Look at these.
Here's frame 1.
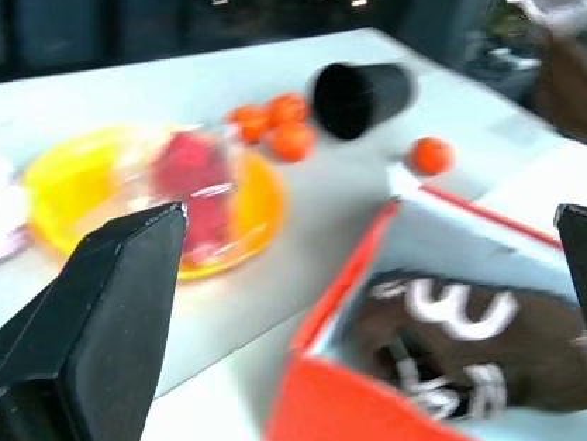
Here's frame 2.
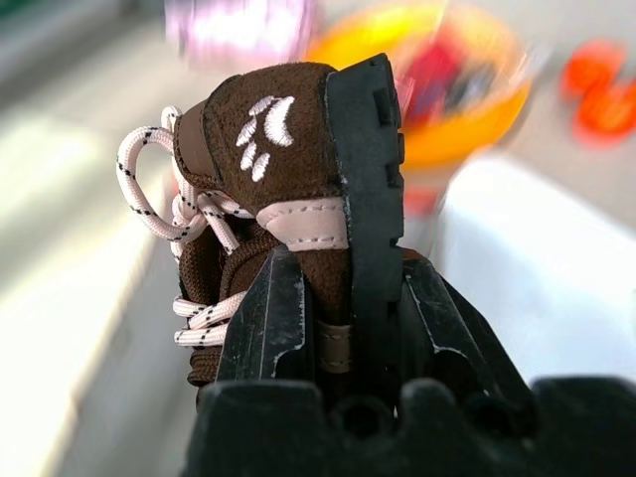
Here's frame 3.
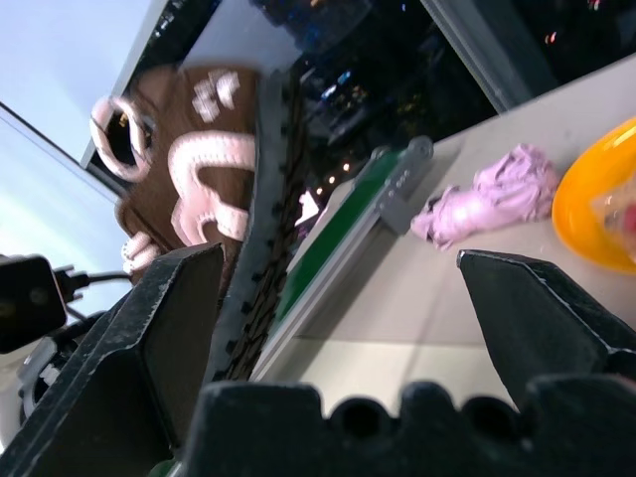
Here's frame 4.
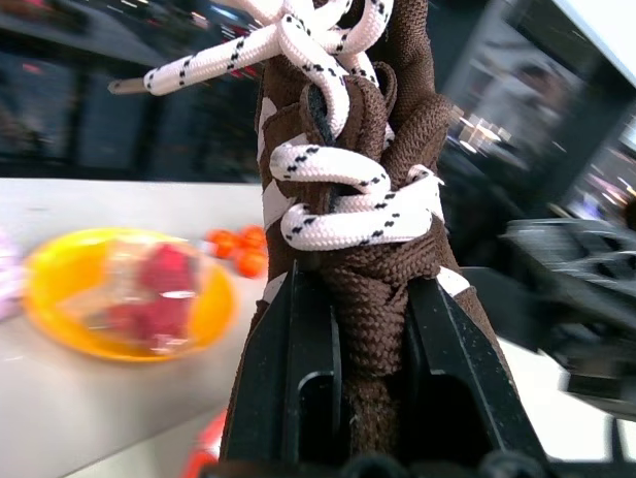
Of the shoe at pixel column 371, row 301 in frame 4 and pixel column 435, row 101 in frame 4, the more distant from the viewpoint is pixel column 435, row 101 in frame 4.
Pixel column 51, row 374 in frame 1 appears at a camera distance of 6.1 cm.
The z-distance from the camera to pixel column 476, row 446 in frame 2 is 5.2 cm.
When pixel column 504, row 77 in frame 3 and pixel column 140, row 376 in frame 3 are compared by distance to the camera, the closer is pixel column 140, row 376 in frame 3.
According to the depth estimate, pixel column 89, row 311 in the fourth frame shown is 35.7 cm from the camera.
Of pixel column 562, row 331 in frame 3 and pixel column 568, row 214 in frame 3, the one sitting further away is pixel column 568, row 214 in frame 3.
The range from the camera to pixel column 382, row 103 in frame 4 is 7.8 cm.
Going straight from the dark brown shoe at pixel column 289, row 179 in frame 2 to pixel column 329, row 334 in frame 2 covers 3.1 cm.
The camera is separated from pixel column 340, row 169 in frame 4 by 6.7 cm.
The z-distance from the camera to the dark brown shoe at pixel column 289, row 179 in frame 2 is 7.5 cm.
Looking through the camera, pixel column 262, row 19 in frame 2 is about 36.9 cm away.
